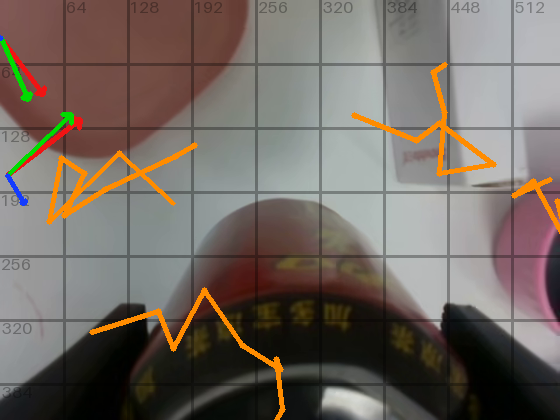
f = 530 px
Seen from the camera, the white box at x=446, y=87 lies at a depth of 0.216 meters.
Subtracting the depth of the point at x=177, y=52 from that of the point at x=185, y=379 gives -0.187 meters.
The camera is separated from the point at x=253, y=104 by 0.281 meters.
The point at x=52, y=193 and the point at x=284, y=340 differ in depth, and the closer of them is the point at x=284, y=340.
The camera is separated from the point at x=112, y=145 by 0.276 meters.
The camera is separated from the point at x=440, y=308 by 0.296 meters.
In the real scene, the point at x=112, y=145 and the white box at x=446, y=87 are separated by 0.167 meters, point to point.
